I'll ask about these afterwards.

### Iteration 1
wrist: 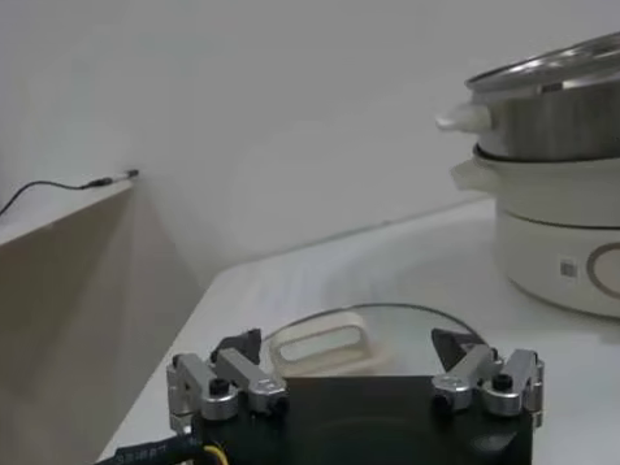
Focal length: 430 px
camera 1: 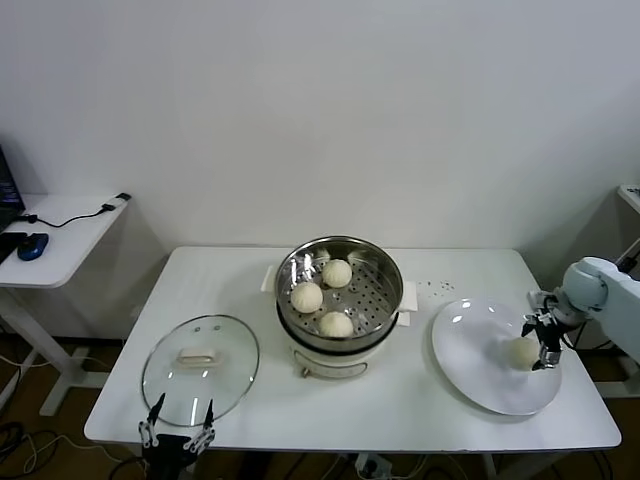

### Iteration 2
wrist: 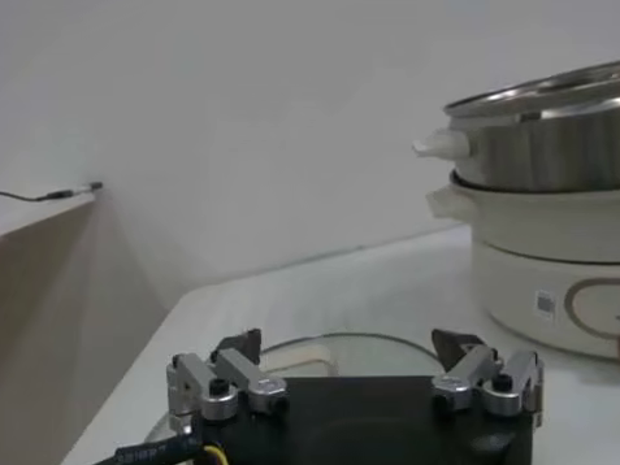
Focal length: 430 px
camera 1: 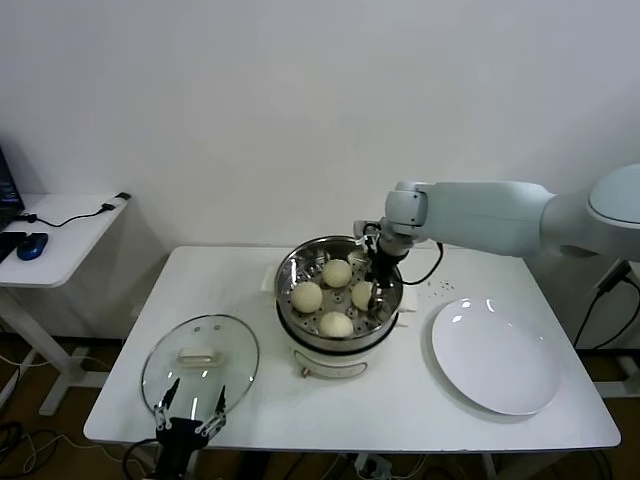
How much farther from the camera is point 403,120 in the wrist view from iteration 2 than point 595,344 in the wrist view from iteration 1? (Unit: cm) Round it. 35 cm
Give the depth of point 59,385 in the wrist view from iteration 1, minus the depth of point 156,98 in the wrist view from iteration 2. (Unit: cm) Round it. 22 cm
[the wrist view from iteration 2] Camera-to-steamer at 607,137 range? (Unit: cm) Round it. 27 cm
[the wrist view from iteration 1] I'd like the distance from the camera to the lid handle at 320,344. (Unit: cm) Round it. 37 cm
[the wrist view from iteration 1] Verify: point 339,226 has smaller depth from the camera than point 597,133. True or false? false
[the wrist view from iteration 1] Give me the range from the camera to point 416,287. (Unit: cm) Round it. 52 cm
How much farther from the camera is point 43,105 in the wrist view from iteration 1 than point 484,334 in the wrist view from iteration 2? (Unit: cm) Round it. 32 cm
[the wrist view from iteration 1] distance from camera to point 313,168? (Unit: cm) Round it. 74 cm
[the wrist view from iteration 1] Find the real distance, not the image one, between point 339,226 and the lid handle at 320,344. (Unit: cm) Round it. 41 cm
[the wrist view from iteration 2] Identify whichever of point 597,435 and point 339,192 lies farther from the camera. point 339,192
